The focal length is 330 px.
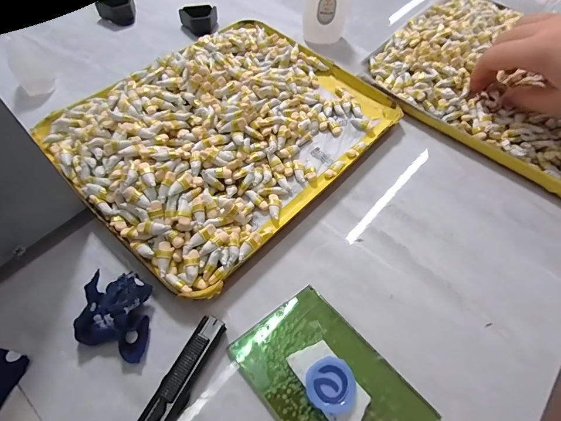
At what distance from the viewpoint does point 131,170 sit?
0.224 m

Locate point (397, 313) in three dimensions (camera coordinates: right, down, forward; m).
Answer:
(0.075, 0.066, 0.214)

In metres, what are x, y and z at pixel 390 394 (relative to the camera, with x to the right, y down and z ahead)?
(0.061, 0.102, 0.186)

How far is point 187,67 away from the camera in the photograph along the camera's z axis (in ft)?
0.935

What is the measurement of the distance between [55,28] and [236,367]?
15.05 inches

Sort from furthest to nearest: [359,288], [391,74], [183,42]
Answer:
[183,42] → [391,74] → [359,288]

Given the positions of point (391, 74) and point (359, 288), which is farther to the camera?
point (391, 74)

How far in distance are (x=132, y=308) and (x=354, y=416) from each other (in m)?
0.136

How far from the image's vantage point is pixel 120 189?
0.735ft

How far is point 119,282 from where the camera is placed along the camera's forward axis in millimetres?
201

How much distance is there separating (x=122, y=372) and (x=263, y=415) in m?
0.083

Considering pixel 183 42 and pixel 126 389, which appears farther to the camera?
pixel 183 42

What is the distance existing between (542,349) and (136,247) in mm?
263

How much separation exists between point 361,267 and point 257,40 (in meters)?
0.247

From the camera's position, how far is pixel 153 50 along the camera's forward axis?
339 mm

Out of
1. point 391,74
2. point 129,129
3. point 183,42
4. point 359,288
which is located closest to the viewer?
point 359,288

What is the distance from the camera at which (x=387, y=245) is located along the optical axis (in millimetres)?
241

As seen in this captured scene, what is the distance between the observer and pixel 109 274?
215 mm

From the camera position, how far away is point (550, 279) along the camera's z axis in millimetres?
236

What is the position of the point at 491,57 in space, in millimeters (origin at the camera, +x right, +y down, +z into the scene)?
(167, -122, 266)

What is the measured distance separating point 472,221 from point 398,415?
5.94 inches

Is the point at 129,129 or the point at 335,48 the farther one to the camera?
the point at 335,48

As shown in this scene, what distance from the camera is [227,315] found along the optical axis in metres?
0.207
